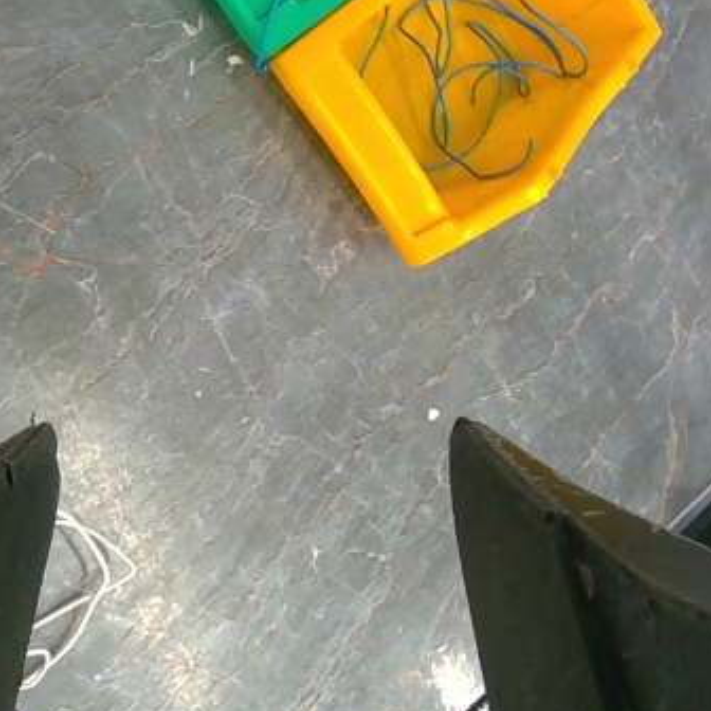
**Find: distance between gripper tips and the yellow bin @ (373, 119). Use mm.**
254 millimeters

